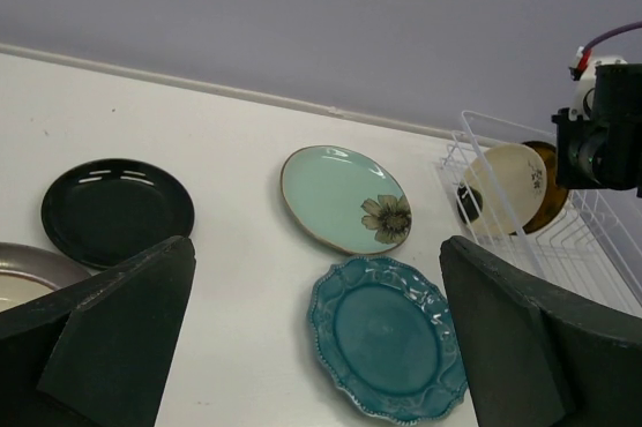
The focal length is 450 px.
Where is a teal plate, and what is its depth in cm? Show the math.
Pixel: (379, 319)
Edges: (364, 258), (406, 425)
Size in pixels = √((406 − 364)² + (425 − 258)²) = 172 px
Real size ≈ 19.4 cm
Distance = focal length × real size / size in pixels = 450 × 19.4 / 172 = 50.8 cm
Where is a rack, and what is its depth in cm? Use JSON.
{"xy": [574, 252], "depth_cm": 79.5}
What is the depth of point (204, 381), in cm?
41.2
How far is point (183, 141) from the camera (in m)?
0.60
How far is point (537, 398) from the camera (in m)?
0.08
